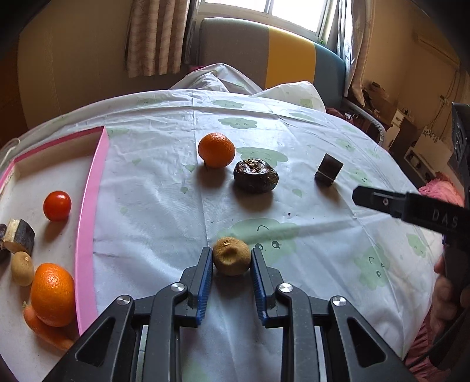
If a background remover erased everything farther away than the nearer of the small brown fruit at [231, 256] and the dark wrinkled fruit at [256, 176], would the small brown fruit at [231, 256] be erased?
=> no
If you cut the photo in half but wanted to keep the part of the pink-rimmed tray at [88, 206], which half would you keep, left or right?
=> left
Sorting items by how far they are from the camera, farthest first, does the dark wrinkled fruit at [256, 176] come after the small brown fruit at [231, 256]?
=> no
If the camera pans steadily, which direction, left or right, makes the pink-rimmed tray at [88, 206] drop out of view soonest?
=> right
